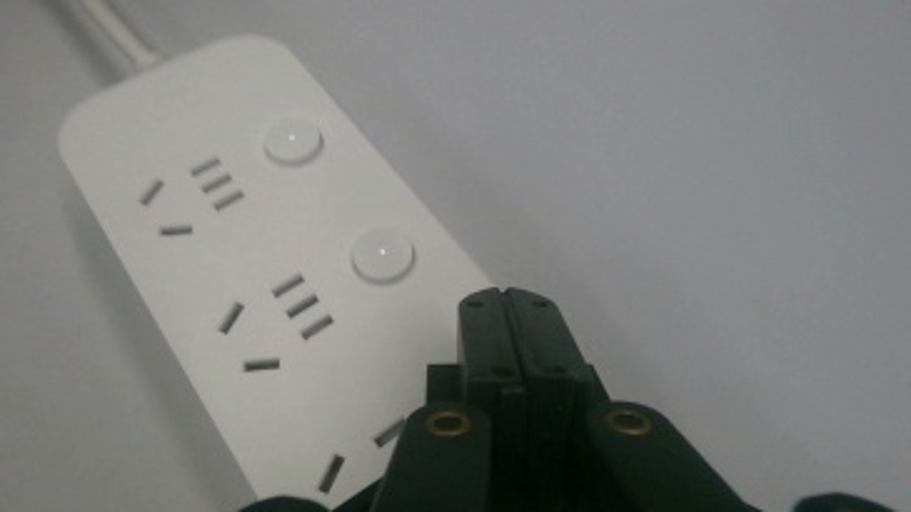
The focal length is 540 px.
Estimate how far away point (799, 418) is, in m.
0.145
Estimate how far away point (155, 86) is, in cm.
14.8
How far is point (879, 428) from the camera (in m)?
0.145
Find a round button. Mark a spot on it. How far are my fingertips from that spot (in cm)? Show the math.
Where the fingertips would meet: pixel (486, 331), depth ≈ 11.2 cm
Round button: pixel (383, 251), depth ≈ 12.7 cm
Forward = object depth − fingertip depth = 12.7 − 11.2 = 1.5 cm
Right of the fingertips ≈ -2.3 cm
Down from the fingertips ≈ -1.8 cm
Distance = √(forward² + right² + down²) = √(1.5² + (-2.3)² + (-1.8)²) = 3.3 cm
